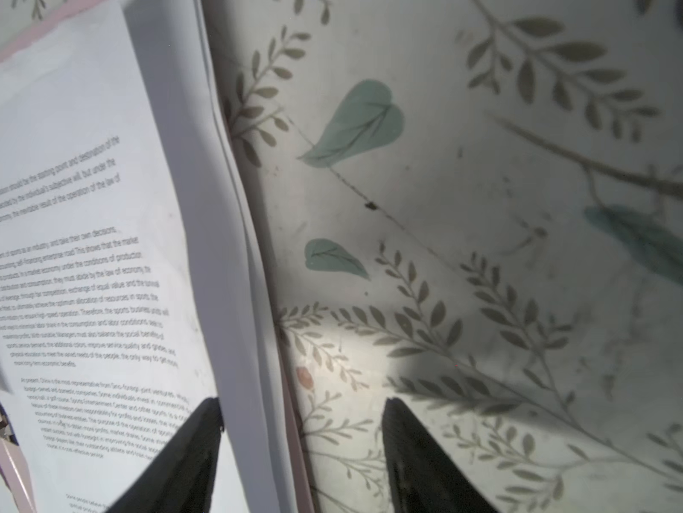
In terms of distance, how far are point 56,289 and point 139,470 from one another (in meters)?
0.103

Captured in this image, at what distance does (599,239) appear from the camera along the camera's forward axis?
0.272 ft

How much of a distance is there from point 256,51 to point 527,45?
2.87 inches

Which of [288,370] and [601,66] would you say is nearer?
[601,66]

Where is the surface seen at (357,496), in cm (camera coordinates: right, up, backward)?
(0.6, -9.4, -12.4)

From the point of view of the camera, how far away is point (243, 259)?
0.103 meters

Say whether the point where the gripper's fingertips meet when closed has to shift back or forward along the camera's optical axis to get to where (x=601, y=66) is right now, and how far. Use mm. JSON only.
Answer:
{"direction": "back", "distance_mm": 21}

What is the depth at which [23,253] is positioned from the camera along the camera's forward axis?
0.127m

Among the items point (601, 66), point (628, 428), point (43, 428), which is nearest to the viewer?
point (601, 66)

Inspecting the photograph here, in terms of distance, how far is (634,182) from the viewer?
0.257 ft

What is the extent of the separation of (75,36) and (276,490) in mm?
192

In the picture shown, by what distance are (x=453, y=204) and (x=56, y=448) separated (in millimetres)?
264

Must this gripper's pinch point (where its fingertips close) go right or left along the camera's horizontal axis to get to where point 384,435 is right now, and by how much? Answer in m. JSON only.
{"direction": "right", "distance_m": 0.028}

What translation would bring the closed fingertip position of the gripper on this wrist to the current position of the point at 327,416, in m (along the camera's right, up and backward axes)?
(0.008, -0.011, -0.022)

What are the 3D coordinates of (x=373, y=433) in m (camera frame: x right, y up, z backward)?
(0.011, -0.063, -0.114)

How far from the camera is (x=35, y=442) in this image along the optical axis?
0.555ft

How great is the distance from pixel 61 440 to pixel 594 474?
0.264 meters

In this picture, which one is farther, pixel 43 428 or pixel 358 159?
pixel 43 428

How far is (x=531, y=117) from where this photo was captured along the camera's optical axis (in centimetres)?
7.8

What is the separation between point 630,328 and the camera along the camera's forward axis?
8.7cm

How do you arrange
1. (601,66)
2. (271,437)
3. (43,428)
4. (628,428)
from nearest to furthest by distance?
(601,66), (628,428), (271,437), (43,428)

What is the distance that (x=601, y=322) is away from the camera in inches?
3.46

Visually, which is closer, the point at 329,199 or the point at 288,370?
the point at 329,199

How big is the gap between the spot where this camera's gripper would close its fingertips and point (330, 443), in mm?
35

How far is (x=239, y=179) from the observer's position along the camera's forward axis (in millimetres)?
97

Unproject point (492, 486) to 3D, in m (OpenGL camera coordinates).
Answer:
(0.051, -0.074, -0.109)

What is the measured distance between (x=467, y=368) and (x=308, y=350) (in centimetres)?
5.4
